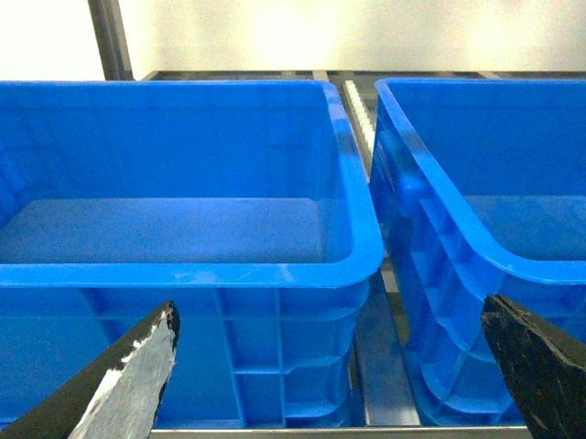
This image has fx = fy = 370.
### What's the spatial distance between the white roller strip at (359, 113) and point (309, 159), in cm?
35.9

### Which one is farther, camera-wise: point (193, 294) or point (511, 192)?
point (511, 192)

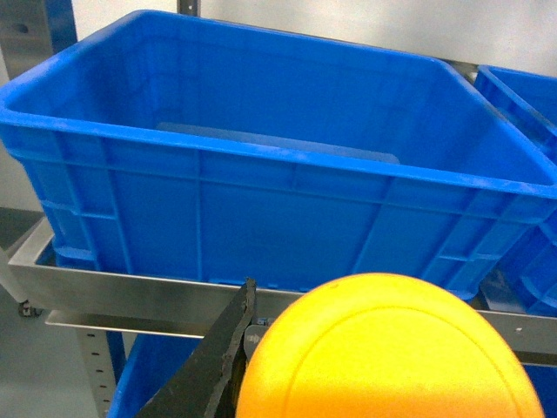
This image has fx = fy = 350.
### What's the spatial distance between the blue box at (262, 152) and the yellow button at (383, 357), in cm?
17.7

### Which one is farther, camera-wise: the blue box at (262, 152) or the yellow button at (383, 357)?
blue box

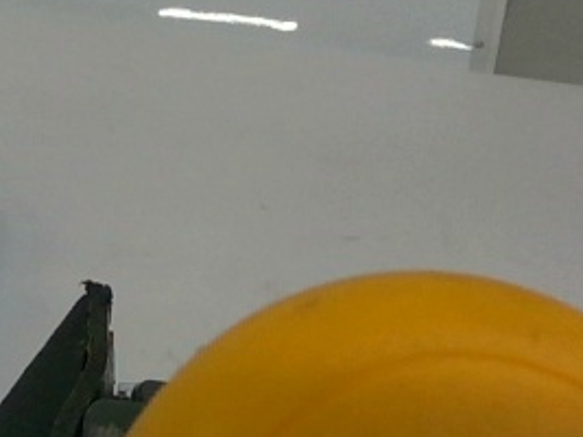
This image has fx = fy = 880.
### What's the spatial distance between point (437, 267) and point (372, 302), in cm?
38.3

### Which one is farther, camera-wise: point (335, 55) or point (57, 154)?
point (335, 55)

